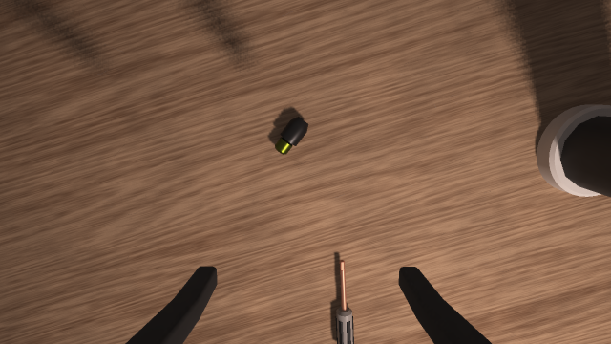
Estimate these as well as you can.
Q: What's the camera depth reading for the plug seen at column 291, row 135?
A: The camera is 30.8 centimeters from the plug seen at column 291, row 135.
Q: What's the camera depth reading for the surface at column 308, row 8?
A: The camera is 30.2 centimeters from the surface at column 308, row 8.
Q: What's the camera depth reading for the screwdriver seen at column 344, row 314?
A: The camera is 35.4 centimeters from the screwdriver seen at column 344, row 314.
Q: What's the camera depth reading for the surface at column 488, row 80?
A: The camera is 32.0 centimeters from the surface at column 488, row 80.
